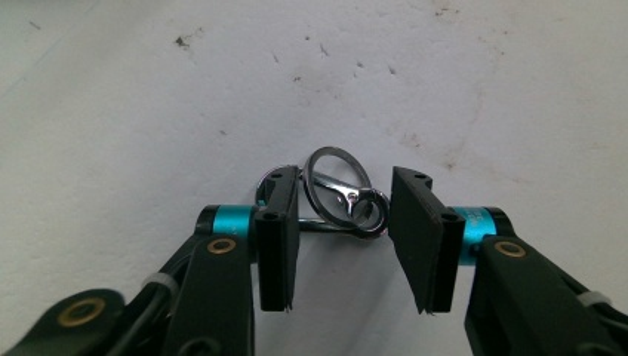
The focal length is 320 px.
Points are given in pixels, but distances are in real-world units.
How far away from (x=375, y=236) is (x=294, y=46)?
0.08 meters

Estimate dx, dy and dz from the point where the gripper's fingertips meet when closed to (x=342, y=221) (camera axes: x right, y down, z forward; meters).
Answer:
(0.001, 0.008, 0.002)

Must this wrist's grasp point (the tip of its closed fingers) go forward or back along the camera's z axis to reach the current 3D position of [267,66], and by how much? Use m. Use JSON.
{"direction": "forward", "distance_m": 0.018}

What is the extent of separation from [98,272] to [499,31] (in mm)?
190

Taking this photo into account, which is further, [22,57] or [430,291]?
[22,57]

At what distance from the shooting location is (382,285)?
0.11m

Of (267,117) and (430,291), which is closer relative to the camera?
(430,291)

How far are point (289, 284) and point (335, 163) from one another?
5.7cm

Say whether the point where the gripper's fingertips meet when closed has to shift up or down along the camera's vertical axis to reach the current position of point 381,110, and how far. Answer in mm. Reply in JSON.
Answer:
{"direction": "up", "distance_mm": 35}

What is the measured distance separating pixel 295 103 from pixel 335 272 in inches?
2.63

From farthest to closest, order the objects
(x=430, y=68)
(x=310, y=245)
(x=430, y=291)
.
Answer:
(x=430, y=68), (x=310, y=245), (x=430, y=291)

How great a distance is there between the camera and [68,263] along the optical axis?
10.7 cm

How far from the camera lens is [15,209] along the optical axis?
0.11 m

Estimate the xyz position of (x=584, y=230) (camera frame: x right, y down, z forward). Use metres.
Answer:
(0.106, 0.021, 0.126)

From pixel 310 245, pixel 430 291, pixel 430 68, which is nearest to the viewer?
pixel 430 291

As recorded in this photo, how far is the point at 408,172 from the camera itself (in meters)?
0.09

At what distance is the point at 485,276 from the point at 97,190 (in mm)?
124

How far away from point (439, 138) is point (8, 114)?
0.17m

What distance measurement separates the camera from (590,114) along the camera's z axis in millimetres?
139

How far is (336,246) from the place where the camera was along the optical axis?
11.6 centimetres

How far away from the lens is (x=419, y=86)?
13.5 cm

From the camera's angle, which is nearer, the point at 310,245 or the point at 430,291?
the point at 430,291

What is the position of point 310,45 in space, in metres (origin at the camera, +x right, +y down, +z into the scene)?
(-0.002, -0.056, 0.136)

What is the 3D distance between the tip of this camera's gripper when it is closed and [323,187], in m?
0.009

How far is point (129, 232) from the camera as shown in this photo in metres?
0.11

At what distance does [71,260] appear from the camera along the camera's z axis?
0.354 feet

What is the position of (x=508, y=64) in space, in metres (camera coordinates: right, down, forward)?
(0.087, -0.050, 0.142)
